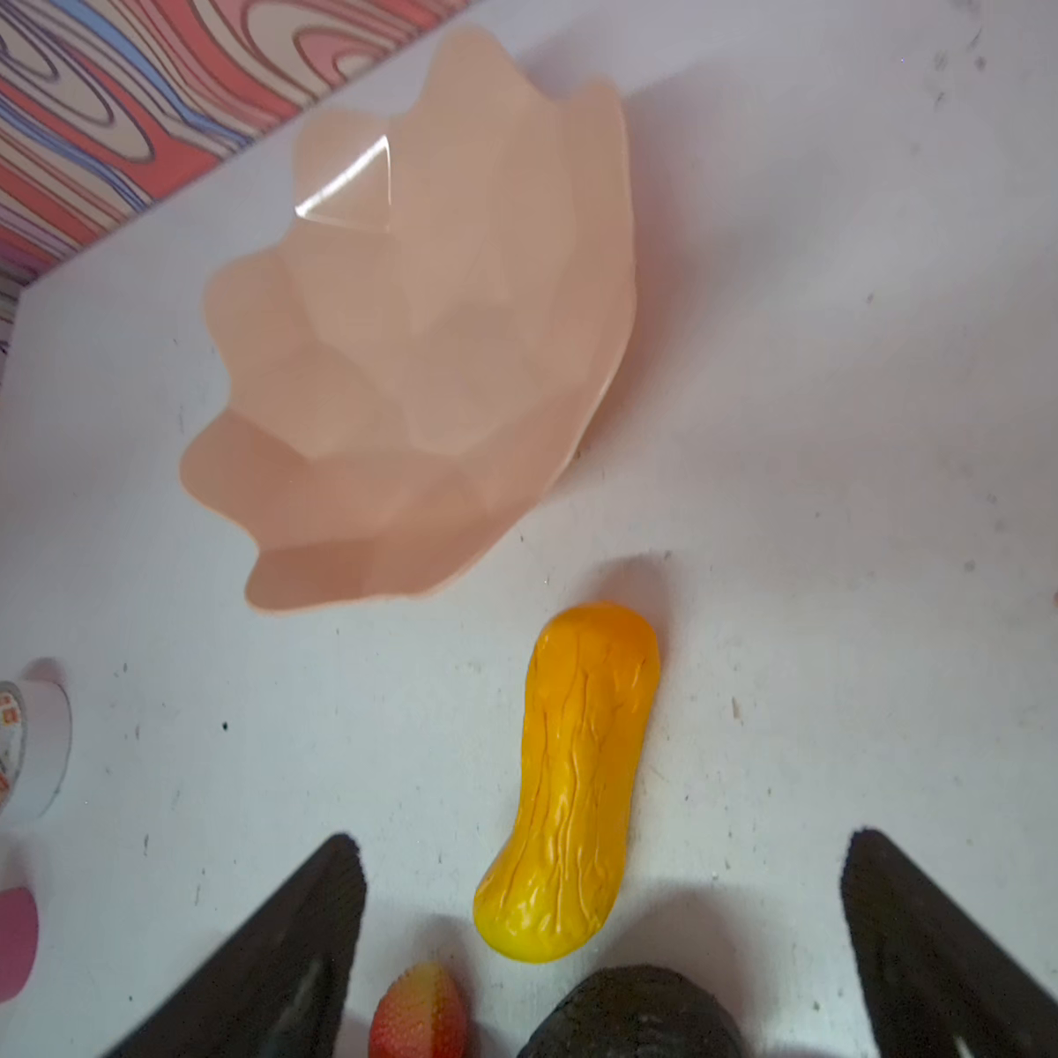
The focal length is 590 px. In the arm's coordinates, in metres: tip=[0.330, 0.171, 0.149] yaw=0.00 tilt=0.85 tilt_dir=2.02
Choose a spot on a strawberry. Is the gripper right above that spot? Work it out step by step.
Strawberry: pixel (430, 1008)
Where the gripper would land: (759, 773)
Offset right in the image: about -0.125 m
Offset up in the image: about -0.080 m
Image right, in the arm's axes = (cos(yaw), sin(yaw)) = (cos(0.00), sin(0.00)) = (1.000, 0.000)
Image up, in the arm's axes = (-sin(yaw), cos(yaw)) = (0.000, 1.000)
Move = offset right * image right + offset up * image up = -0.125 * (1.000, 0.000) + (-0.080) * (0.000, 1.000) = (-0.125, -0.080) m
Target = tip + move = (0.330, 0.171) + (-0.125, -0.080) = (0.205, 0.091) m
Distance to move = sqrt((-0.125)^2 + (-0.080)^2) = 0.148 m
Lined up (within 0.02 m)? 0.148 >= 0.02, so no
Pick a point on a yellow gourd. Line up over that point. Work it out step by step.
Yellow gourd: pixel (554, 875)
Where the gripper would land: (759, 773)
Offset right in the image: about -0.063 m
Offset up in the image: about -0.029 m
Image right, in the arm's axes = (cos(yaw), sin(yaw)) = (cos(0.00), sin(0.00)) = (1.000, 0.000)
Image up, in the arm's axes = (-sin(yaw), cos(yaw)) = (0.000, 1.000)
Move = offset right * image right + offset up * image up = -0.063 * (1.000, 0.000) + (-0.029) * (0.000, 1.000) = (-0.063, -0.029) m
Target = tip + move = (0.330, 0.171) + (-0.063, -0.029) = (0.267, 0.142) m
Distance to move = sqrt((-0.063)^2 + (-0.029)^2) = 0.069 m
Lined up already (within 0.02 m)? 0.069 >= 0.02, so no
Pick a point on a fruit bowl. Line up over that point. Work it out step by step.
Fruit bowl: pixel (419, 336)
Where the gripper would land: (759, 773)
Offset right in the image: about -0.163 m
Offset up in the image: about 0.206 m
Image right, in the arm's axes = (cos(yaw), sin(yaw)) = (cos(0.00), sin(0.00)) = (1.000, 0.000)
Image up, in the arm's axes = (-sin(yaw), cos(yaw)) = (0.000, 1.000)
Move = offset right * image right + offset up * image up = -0.163 * (1.000, 0.000) + 0.206 * (0.000, 1.000) = (-0.163, 0.206) m
Target = tip + move = (0.330, 0.171) + (-0.163, 0.206) = (0.167, 0.377) m
Distance to move = sqrt((-0.163)^2 + 0.206^2) = 0.263 m
Lined up already (within 0.02 m)? 0.263 >= 0.02, so no
